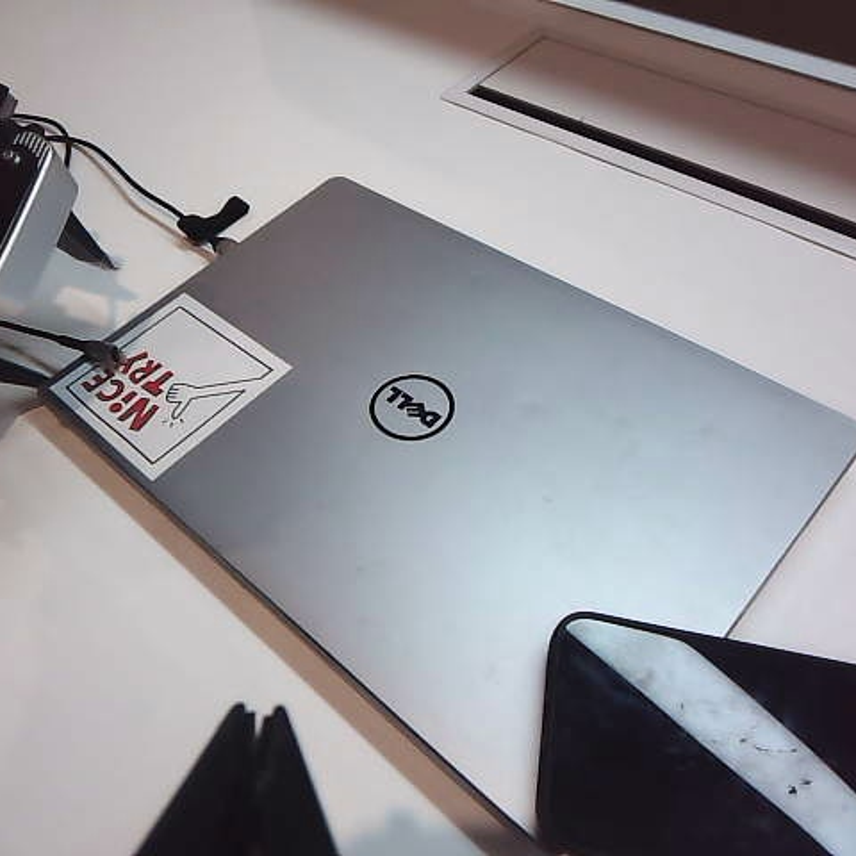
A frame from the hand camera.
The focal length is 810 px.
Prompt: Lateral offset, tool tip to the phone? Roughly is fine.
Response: right: 5 inches

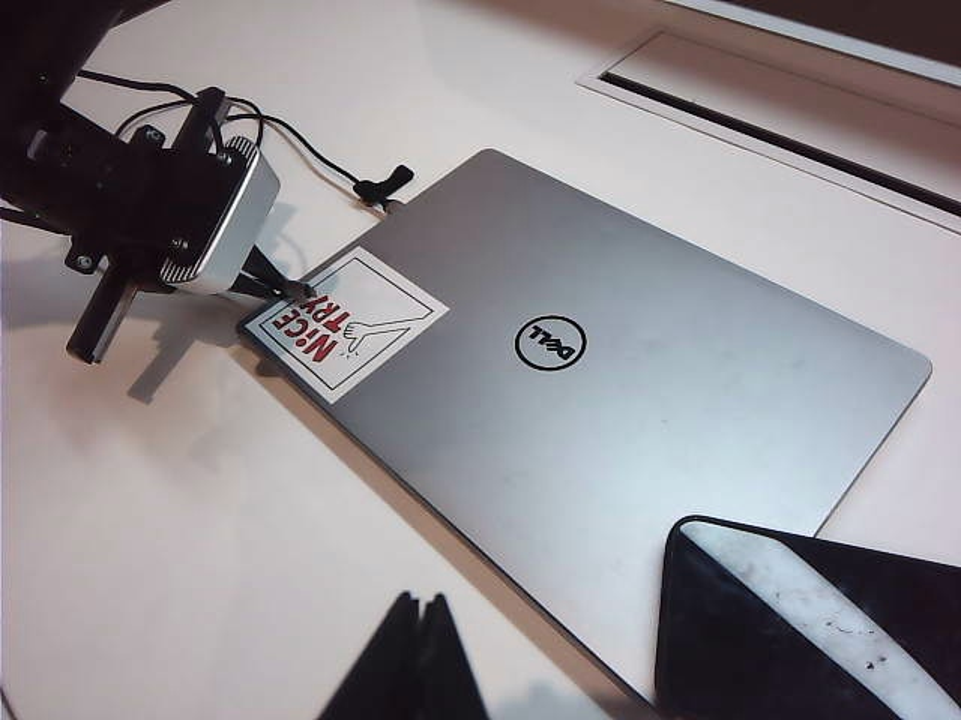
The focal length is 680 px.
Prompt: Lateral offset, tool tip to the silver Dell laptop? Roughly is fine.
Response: right: 2 inches

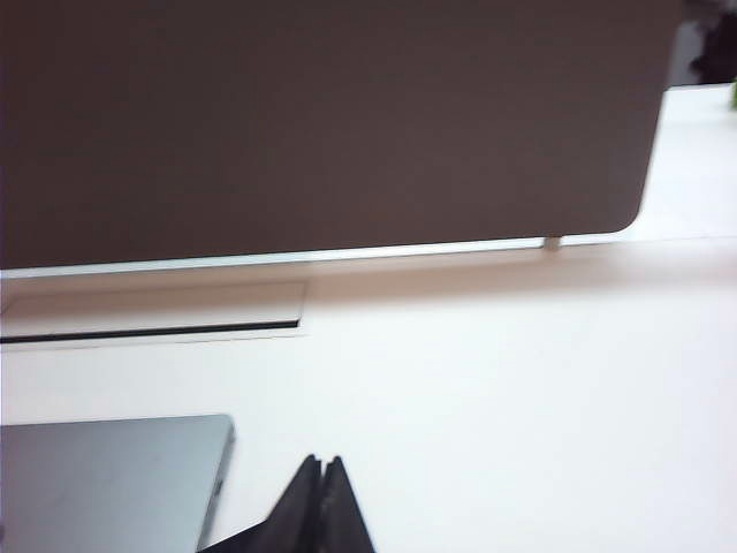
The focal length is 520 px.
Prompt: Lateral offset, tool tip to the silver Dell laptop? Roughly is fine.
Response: left: 8 inches

